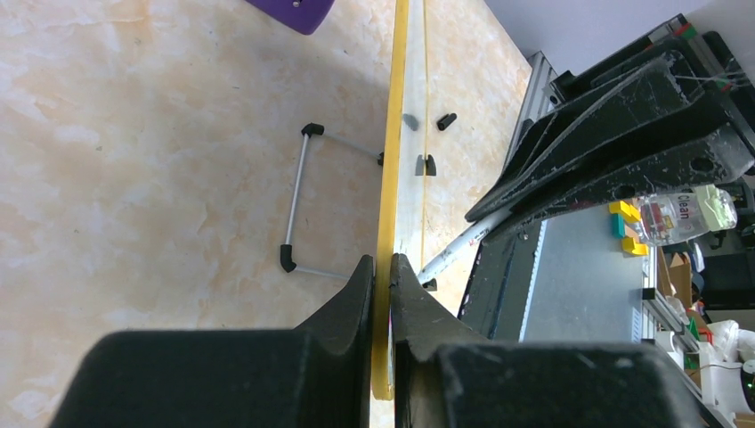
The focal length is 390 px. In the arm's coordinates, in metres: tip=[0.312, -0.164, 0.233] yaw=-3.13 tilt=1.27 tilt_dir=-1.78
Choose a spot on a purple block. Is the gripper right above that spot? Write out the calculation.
Purple block: pixel (305, 18)
Going straight down, the gripper lands at: (230, 306)
Error right in the picture ≈ 0.030 m
Error up in the picture ≈ 0.298 m
Picture right, in the arm's axes = (cos(yaw), sin(yaw)) = (cos(-3.13), sin(-3.13)) = (-1.000, -0.012)
Picture up, in the arm's axes = (-sin(yaw), cos(yaw)) = (0.012, -1.000)
Move = error right × picture right + error up × picture up = 0.030 × (-1.000, -0.012) + 0.298 × (0.012, -1.000) = (-0.026, -0.298) m
Target = tip + move = (0.312, -0.164) + (-0.026, -0.298) = (0.286, -0.462) m
Distance to move = √((-0.026)² + (-0.298)²) = 0.299 m
Lined up (within 0.02 m)? 0.299 ≥ 0.02, so no
